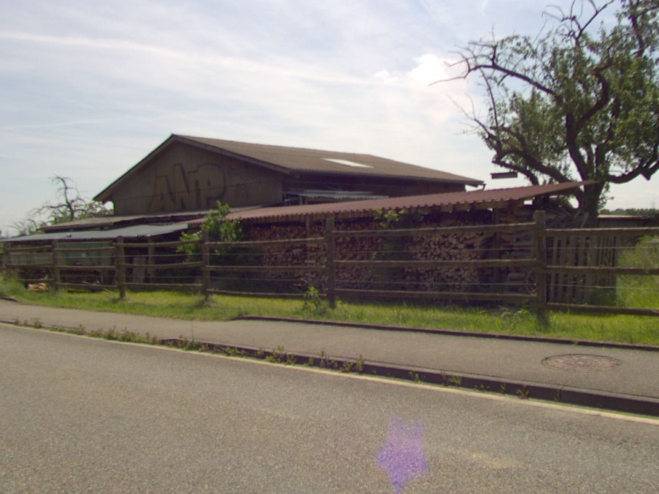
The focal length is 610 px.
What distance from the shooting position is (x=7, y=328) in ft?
42.6

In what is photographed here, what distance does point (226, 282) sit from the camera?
60.2ft

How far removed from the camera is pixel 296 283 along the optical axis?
55.9 feet

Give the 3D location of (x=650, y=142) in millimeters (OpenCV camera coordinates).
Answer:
(8919, -2820, 16719)

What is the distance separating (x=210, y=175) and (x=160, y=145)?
393cm

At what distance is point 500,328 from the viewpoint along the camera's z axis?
795 cm

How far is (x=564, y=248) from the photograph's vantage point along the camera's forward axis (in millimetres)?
12027

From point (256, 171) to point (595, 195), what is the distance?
45.8ft

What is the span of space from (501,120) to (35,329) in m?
16.1

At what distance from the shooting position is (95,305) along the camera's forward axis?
15.9 metres

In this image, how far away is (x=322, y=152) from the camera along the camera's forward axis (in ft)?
121

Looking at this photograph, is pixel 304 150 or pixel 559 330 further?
pixel 304 150

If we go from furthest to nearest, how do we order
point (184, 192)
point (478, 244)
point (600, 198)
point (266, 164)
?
point (184, 192), point (266, 164), point (600, 198), point (478, 244)

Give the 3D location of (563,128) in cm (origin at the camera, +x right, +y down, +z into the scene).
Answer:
(840, -415, 2171)

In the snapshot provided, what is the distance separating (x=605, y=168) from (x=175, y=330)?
12.4m

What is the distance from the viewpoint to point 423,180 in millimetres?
30376

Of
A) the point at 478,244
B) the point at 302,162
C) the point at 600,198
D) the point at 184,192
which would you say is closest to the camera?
the point at 478,244

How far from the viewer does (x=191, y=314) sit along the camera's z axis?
41.2 feet

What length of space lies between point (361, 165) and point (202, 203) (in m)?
8.40

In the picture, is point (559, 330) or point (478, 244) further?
point (478, 244)

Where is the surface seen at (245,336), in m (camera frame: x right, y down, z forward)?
(-1.24, 1.29, 9.12)

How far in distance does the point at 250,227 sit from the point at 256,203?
25.5 feet
